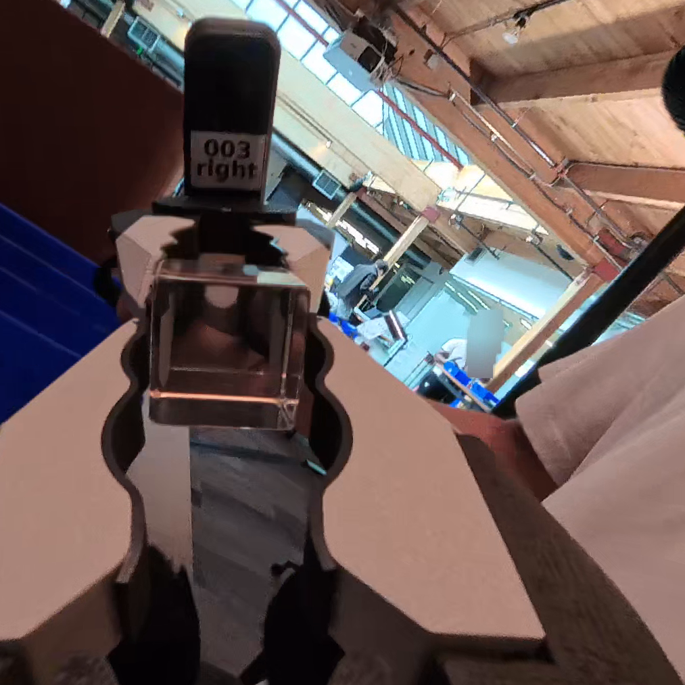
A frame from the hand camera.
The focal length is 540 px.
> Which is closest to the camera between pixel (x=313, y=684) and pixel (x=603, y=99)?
Pixel (x=313, y=684).
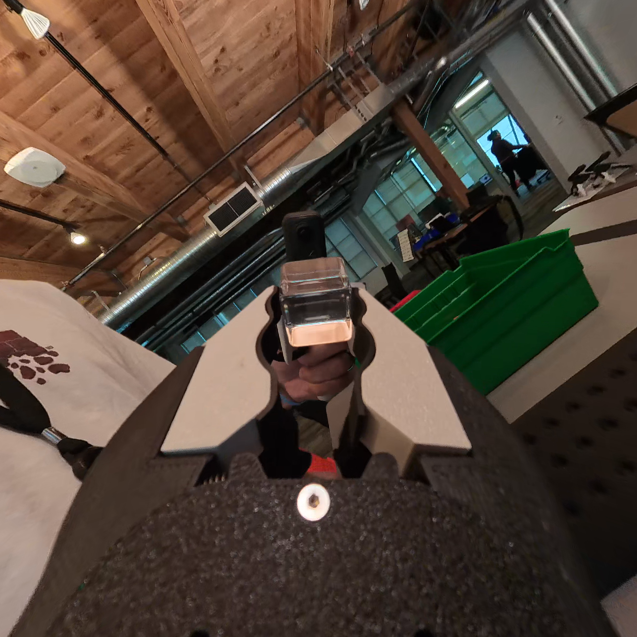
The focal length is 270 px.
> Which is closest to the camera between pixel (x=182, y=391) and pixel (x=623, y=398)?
Pixel (x=182, y=391).
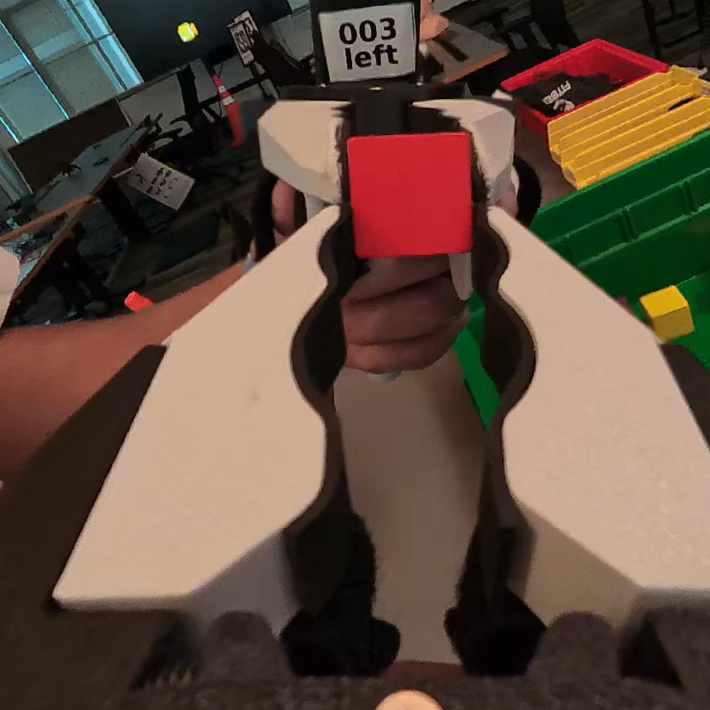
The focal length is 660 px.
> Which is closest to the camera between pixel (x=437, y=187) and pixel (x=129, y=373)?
Pixel (x=129, y=373).
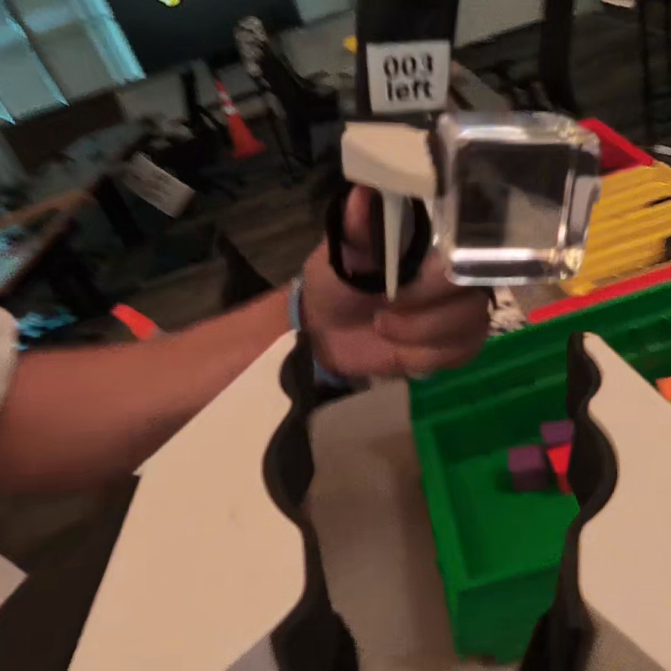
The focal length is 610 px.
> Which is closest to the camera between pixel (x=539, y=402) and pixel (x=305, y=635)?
Pixel (x=305, y=635).
